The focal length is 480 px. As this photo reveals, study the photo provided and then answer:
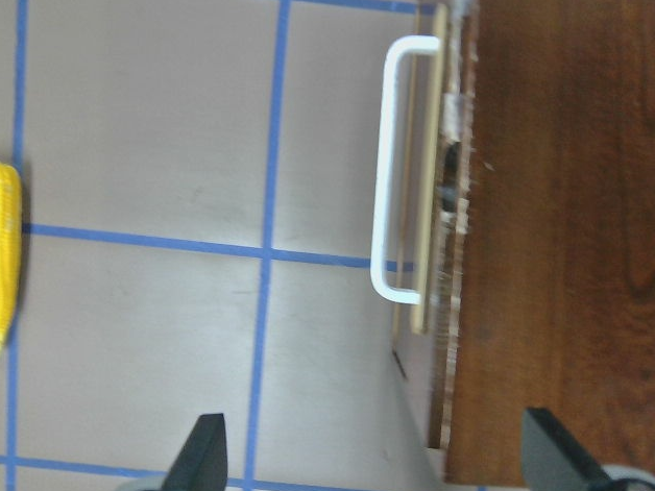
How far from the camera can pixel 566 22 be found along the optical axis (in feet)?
0.836

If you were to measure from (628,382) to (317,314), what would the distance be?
0.276 m

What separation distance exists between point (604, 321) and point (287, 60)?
13.61 inches

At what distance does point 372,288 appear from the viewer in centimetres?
47.9

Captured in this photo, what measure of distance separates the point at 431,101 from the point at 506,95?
5.4 centimetres

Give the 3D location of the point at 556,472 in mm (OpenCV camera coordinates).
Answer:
(58, 58, 122)

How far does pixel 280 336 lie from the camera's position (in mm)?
484

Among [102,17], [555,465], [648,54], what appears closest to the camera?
[555,465]

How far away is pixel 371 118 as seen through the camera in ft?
1.517

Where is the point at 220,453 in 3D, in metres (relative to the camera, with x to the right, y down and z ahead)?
(-0.031, 0.060, 0.139)

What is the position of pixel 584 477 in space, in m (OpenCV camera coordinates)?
(0.059, 0.053, 0.109)

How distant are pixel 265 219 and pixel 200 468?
36.5 centimetres

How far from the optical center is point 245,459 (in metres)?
0.496

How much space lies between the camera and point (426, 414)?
286mm

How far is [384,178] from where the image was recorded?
0.338 metres

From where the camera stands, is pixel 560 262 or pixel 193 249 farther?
pixel 193 249

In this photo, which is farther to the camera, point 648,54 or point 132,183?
point 132,183

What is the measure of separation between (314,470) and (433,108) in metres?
0.383

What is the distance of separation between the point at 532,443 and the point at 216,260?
1.250 ft

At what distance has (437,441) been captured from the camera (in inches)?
10.83

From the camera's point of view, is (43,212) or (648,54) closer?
(648,54)

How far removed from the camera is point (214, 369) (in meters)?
0.487

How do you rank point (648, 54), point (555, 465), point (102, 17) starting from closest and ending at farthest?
point (555, 465) < point (648, 54) < point (102, 17)
